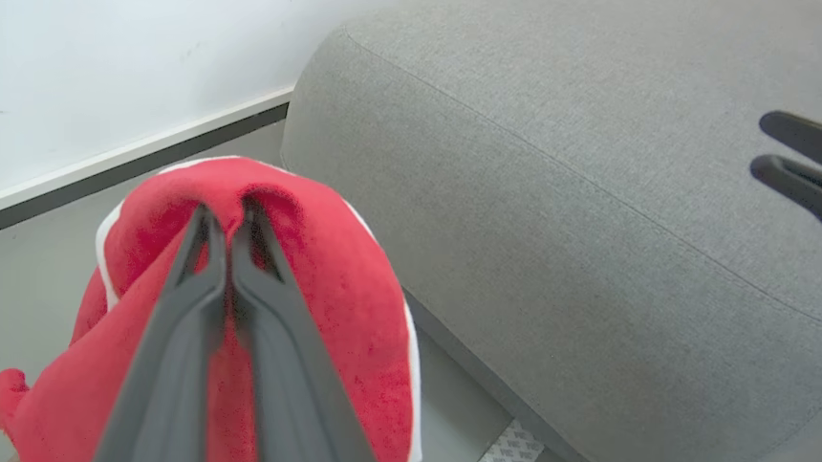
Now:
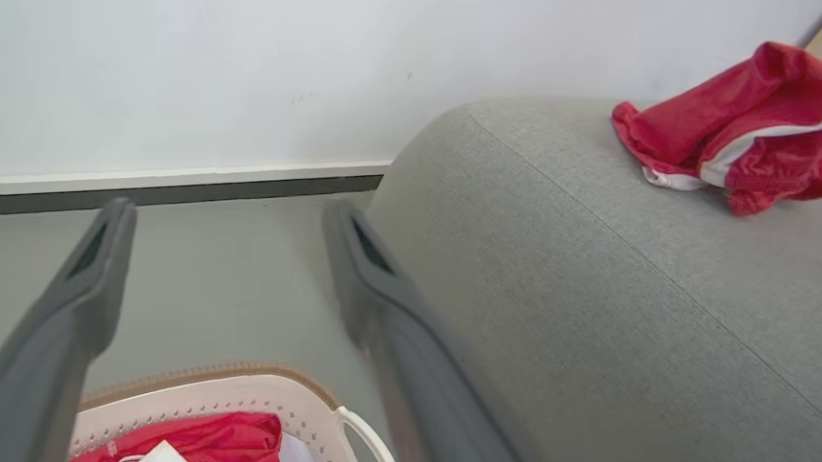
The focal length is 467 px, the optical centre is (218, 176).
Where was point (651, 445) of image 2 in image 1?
[561, 307]
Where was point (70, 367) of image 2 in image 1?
on the gripper
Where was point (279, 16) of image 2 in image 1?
out of view
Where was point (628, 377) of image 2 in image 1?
[530, 253]
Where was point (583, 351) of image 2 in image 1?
[489, 239]
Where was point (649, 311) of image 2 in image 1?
[536, 190]
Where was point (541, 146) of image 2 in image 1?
[417, 53]
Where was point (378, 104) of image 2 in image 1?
[269, 35]
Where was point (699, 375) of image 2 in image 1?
[588, 238]
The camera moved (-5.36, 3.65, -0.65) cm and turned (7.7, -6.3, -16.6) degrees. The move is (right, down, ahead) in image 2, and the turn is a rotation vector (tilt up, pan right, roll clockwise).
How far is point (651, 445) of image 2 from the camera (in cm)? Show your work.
Same point in image 1: (561, 307)
Lens distortion: too large to triangulate
Estimated depth ≈ 34.0 cm
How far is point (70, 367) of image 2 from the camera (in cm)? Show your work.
Same point in image 1: it moves with the camera, so can't triangulate
Estimated depth ≈ 7.2 cm
